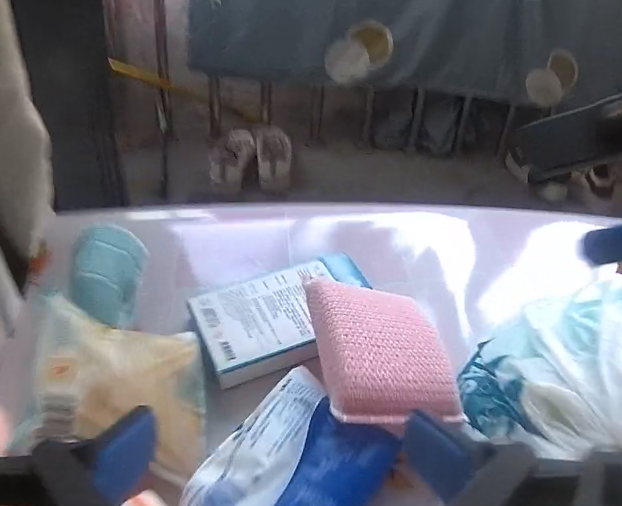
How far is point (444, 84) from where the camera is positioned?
1346 mm

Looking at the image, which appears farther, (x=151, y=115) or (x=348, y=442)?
(x=151, y=115)

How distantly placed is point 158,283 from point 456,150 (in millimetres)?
1326

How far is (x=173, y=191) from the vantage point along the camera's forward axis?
4.149 feet

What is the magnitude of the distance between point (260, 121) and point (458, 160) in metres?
0.63

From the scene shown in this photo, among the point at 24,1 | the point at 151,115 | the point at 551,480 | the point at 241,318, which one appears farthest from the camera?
the point at 151,115

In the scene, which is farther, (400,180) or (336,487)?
(400,180)

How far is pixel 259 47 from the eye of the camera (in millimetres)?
1265

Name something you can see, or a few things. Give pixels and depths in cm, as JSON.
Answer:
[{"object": "blue-and-white packet", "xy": [297, 477], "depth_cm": 23.0}]

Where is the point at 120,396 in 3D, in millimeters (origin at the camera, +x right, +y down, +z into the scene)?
(-106, 79, 253)

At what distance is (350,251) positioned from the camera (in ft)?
1.43

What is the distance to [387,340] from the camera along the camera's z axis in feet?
0.93

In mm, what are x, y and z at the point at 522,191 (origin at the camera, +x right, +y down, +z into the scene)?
(652, -198, 1427)

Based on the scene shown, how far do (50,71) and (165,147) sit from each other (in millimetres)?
883

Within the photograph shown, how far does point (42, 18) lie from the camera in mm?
472

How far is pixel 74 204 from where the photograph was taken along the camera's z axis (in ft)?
2.05

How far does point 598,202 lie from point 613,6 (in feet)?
2.02

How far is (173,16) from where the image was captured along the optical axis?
4.156 feet
